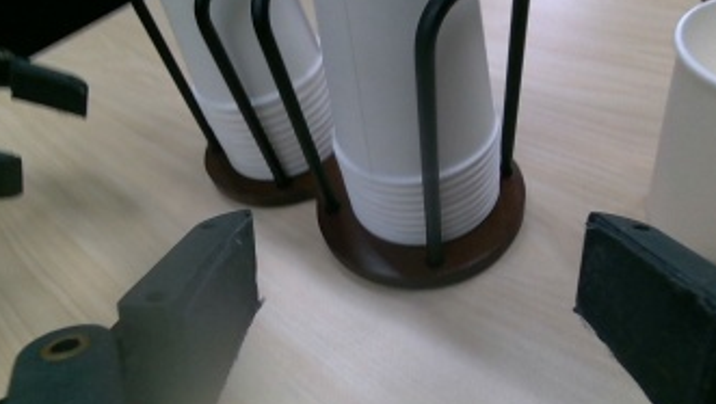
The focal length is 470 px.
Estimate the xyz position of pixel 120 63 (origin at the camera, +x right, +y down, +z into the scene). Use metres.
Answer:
(-0.223, -0.130, 0.450)

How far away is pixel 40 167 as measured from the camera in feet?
1.17

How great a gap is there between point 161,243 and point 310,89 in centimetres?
12.5

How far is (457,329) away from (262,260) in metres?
0.11

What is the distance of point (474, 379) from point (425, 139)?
99 mm

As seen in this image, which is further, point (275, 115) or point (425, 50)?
point (275, 115)

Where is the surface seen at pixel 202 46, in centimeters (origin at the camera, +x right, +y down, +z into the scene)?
(-7.2, -7.2, 22.0)

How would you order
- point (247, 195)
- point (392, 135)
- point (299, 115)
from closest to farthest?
point (392, 135)
point (299, 115)
point (247, 195)

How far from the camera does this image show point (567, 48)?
32.5cm

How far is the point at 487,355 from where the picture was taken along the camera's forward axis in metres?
0.19

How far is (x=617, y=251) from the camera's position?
0.08m

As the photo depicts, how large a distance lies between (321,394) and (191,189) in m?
0.17

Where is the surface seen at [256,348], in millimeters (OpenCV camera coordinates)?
(-46, 67, 216)

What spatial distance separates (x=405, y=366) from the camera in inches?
7.71

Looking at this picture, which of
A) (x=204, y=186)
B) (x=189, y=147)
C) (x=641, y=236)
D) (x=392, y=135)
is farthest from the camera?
(x=189, y=147)

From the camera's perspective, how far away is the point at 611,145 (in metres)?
0.26

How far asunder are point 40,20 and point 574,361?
893 millimetres

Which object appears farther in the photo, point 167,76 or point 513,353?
point 167,76

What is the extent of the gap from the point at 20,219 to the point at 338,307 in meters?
0.24

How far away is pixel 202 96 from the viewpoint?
247 millimetres

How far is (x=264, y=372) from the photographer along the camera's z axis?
0.21m

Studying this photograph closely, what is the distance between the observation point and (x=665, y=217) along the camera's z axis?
0.673 ft

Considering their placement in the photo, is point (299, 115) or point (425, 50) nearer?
point (425, 50)
